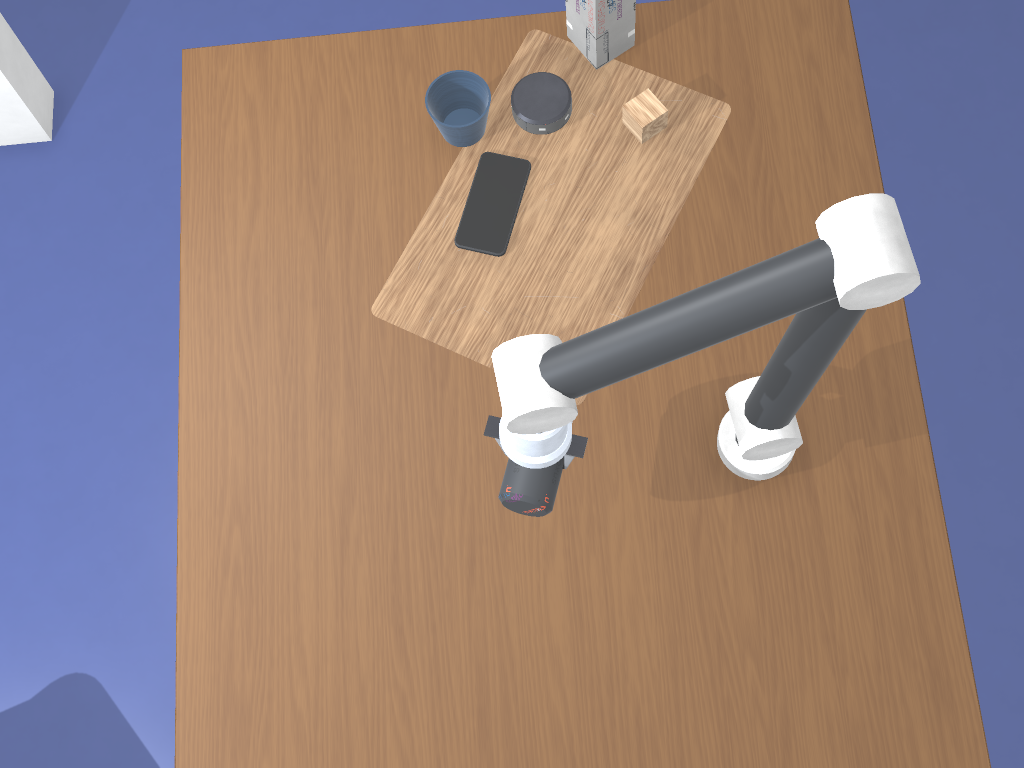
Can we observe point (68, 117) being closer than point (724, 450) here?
No

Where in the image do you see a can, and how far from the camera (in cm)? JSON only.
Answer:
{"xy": [541, 103], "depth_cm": 196.9}

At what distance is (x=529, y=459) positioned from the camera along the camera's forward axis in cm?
158.3

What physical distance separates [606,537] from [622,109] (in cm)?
59.9

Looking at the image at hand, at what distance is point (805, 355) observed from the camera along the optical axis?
1.470 metres

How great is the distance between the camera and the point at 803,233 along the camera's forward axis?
1.913m

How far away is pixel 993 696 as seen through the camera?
238.0cm

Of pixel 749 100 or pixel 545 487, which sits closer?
pixel 545 487

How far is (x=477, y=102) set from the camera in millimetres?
1987

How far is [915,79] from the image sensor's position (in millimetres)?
2797

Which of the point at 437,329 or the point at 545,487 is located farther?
the point at 437,329

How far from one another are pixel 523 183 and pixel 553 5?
3.541 feet

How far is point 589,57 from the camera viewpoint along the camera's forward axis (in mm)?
2016

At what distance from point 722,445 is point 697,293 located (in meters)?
0.455

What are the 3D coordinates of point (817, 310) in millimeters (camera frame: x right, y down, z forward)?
(299, -72, 1388)

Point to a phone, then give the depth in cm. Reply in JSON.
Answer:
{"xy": [492, 204], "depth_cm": 194.9}

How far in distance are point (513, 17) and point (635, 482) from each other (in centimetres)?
72.3

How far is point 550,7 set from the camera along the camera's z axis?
9.547 feet

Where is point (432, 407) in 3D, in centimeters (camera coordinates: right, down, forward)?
(-10.4, 3.1, 186.1)
